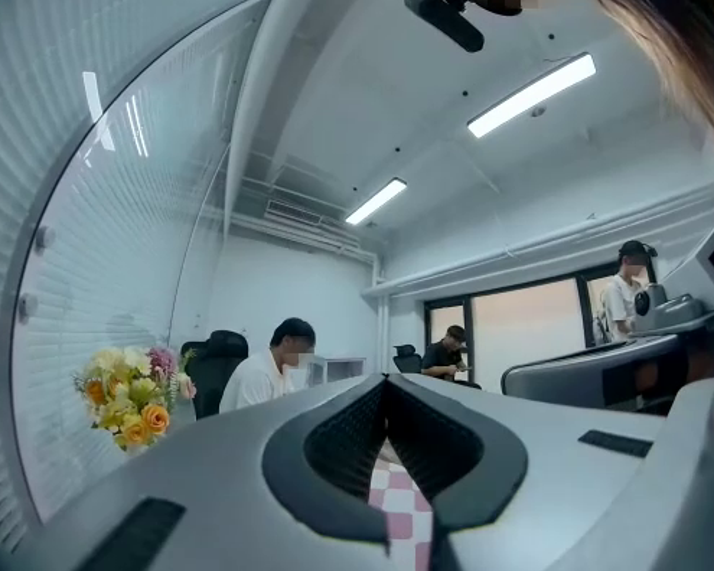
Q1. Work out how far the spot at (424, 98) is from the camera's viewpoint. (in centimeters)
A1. 173

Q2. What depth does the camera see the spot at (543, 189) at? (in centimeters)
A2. 203

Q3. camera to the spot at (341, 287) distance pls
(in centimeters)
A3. 423

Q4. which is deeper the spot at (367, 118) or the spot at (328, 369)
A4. spot at (328, 369)

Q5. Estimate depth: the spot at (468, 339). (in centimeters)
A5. 316

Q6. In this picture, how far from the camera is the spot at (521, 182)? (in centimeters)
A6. 229

